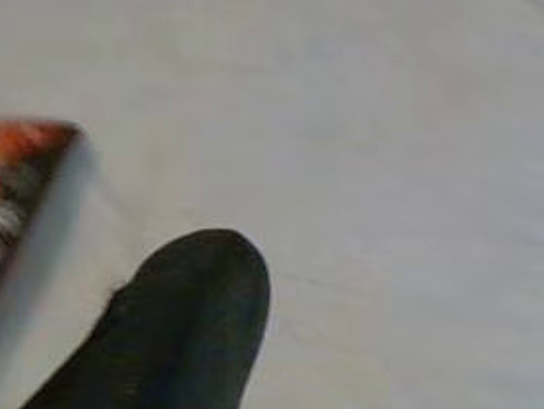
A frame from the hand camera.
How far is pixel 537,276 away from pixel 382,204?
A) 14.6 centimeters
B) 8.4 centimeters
B
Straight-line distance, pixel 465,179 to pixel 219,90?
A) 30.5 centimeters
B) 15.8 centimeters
B
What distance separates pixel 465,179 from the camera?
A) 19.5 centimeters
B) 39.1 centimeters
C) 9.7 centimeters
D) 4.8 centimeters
B
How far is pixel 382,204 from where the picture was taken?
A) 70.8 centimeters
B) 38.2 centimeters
B
